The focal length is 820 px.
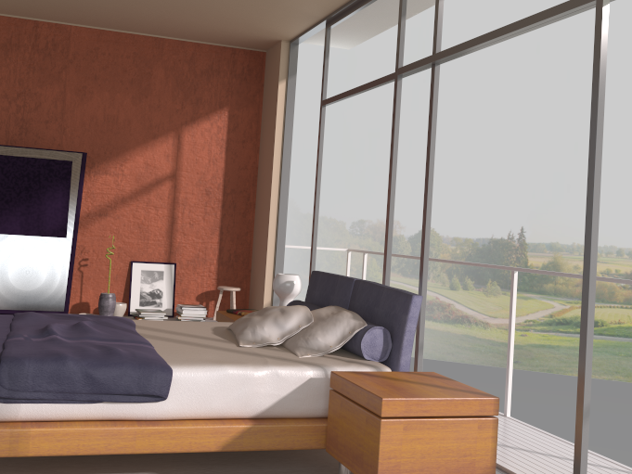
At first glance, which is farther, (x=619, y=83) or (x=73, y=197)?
(x=619, y=83)

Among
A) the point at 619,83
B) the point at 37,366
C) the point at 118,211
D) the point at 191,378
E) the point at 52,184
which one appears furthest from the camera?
the point at 619,83

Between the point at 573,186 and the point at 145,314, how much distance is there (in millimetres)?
18029

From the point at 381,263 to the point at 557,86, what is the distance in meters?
7.40

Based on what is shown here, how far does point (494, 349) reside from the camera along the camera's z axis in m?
24.2

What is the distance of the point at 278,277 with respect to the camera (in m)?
6.14

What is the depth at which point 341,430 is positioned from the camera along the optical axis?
388cm

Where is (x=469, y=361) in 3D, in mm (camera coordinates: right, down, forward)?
(4505, 3646, 24431)

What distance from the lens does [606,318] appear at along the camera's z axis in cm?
2311

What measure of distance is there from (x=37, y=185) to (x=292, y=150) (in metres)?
19.0

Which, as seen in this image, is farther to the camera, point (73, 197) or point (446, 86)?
point (446, 86)

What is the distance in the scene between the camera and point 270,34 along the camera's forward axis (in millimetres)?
8062

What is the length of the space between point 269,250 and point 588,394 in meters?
4.94

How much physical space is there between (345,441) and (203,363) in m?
0.78

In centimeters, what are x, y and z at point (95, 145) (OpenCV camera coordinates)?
(-222, -93, 826)

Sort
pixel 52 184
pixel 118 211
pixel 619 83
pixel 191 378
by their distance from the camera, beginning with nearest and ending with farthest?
pixel 191 378 < pixel 52 184 < pixel 118 211 < pixel 619 83

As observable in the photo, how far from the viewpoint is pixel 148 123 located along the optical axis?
8.43m

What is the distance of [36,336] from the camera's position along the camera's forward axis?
431cm

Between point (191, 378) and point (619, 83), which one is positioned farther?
point (619, 83)

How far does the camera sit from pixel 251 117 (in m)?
8.78

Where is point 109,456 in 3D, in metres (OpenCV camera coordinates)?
(-1.07, 1.14, 4.36)

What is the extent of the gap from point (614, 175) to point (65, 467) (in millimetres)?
21435

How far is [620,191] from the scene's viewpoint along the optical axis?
23.0 meters
